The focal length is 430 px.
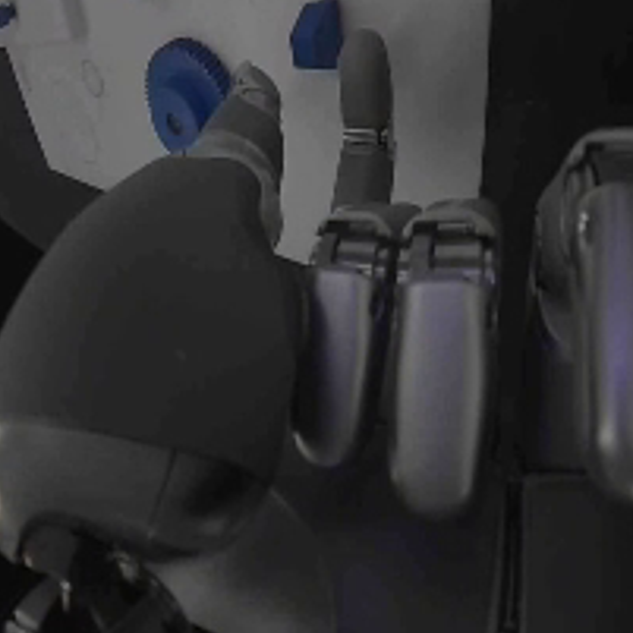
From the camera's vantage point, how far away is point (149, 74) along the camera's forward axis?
0.653ft

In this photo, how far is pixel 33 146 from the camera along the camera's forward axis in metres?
0.368

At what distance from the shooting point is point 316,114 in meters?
0.179

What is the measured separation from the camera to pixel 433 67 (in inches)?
5.56

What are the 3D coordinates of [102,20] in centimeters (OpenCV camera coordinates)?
(-12.9, -13.6, 20.6)

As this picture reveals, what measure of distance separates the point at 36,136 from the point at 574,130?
0.443 m

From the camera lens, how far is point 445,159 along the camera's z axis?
0.162m

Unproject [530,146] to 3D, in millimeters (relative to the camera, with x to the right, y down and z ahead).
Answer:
(83, -47, 147)

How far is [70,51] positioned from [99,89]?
0.033m

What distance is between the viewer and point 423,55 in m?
0.140

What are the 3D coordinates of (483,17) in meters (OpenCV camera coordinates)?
(0.058, -0.076, 0.121)

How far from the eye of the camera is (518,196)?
0.163 m

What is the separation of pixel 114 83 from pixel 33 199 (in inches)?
12.19

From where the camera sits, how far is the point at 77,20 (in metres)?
0.208

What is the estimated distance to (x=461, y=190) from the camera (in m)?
0.167
